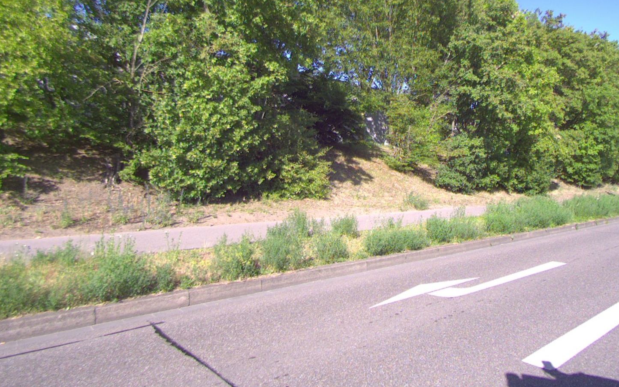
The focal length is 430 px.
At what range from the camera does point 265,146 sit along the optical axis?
12.5 m

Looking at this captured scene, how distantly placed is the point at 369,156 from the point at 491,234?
31.1 ft

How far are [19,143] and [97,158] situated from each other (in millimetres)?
1806

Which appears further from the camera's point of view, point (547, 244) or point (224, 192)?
point (224, 192)

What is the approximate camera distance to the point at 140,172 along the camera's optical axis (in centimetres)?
1138

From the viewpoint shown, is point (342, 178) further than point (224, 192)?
Yes

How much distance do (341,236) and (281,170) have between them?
5.47m

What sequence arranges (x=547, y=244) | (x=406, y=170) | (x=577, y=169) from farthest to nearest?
1. (x=577, y=169)
2. (x=406, y=170)
3. (x=547, y=244)

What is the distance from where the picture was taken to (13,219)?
804cm

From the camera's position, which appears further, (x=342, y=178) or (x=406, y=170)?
(x=406, y=170)

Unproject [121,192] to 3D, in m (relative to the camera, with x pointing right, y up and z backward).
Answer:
(-4.43, 0.03, -10.22)

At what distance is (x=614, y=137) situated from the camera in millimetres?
25488

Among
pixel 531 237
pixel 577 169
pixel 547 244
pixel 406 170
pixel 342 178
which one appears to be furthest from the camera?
pixel 577 169

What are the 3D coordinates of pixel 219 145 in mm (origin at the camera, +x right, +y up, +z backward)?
(-2263, 1174, -10782)

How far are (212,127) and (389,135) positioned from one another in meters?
15.8

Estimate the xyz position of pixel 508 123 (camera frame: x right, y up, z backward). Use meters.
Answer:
(9.01, 3.04, -18.86)

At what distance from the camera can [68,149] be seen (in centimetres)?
1134

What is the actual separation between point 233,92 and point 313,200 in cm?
398

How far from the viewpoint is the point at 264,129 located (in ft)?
36.9

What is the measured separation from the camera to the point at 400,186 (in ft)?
54.3

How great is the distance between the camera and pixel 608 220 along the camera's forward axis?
567 inches

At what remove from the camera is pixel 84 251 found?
21.1ft

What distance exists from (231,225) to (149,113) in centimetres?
367
